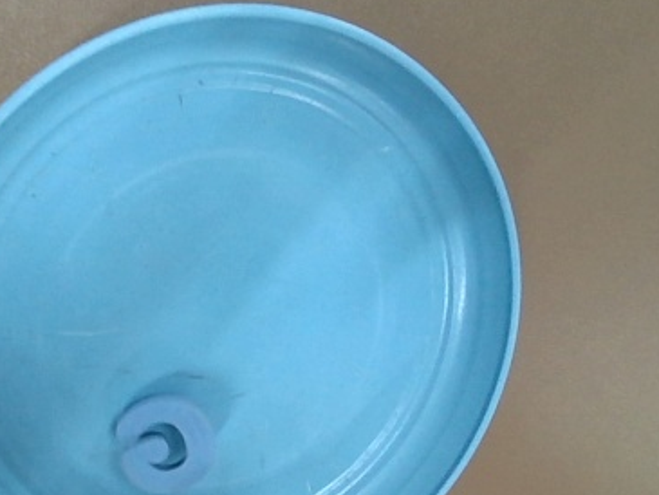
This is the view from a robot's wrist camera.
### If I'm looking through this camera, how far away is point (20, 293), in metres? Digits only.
0.198

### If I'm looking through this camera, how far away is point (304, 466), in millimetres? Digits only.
254

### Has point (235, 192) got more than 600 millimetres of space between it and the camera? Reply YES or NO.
NO

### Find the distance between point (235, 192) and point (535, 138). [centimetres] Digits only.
11.6

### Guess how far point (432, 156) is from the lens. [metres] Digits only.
0.236

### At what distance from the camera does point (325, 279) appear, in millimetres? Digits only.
241

